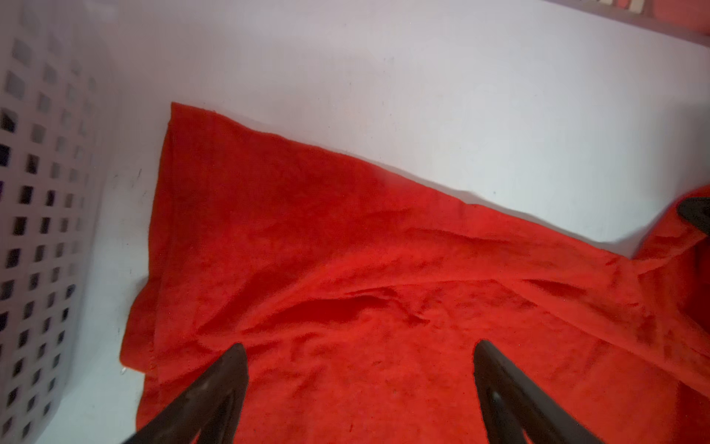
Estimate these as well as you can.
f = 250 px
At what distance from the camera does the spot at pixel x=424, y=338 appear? About 7.2in.
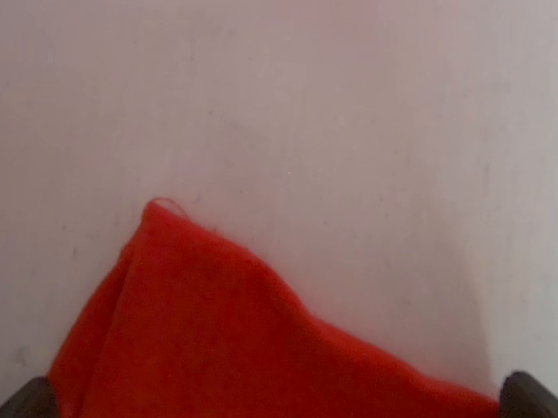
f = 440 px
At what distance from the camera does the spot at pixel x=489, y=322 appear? About 4.3in.
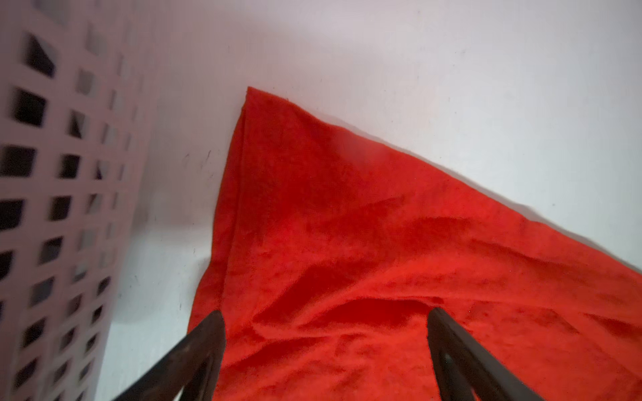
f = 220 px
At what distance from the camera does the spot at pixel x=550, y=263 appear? About 6.6in.
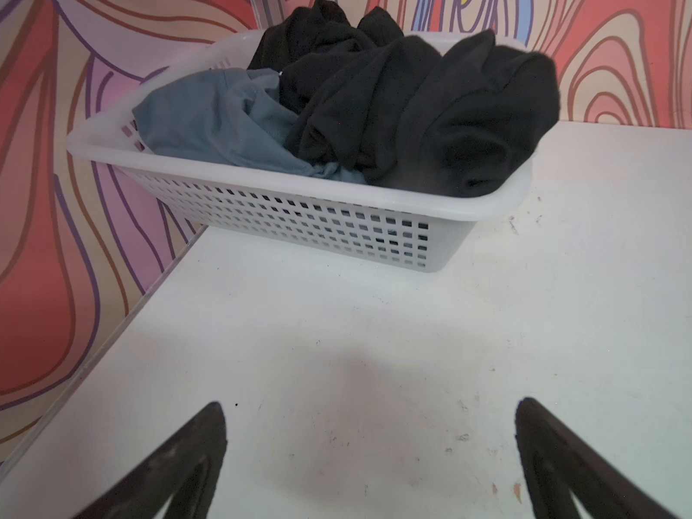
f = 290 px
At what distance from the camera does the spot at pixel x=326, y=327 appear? About 9.2in.
